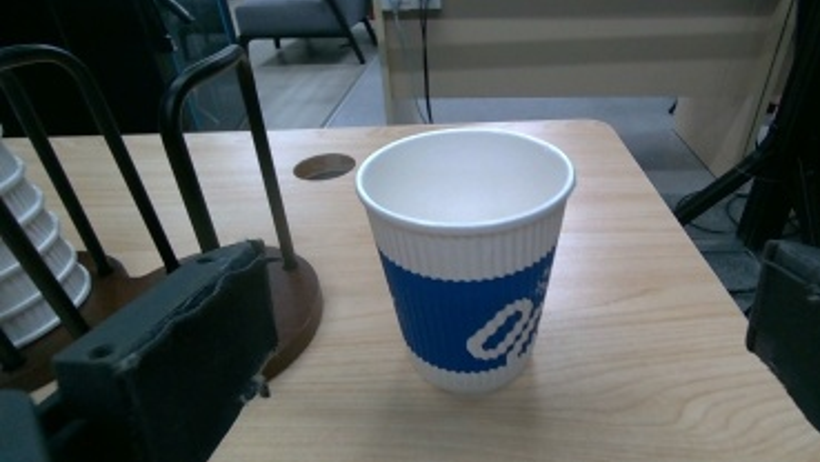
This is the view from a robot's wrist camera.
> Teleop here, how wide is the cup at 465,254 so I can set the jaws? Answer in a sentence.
It measures about 6.6 cm.
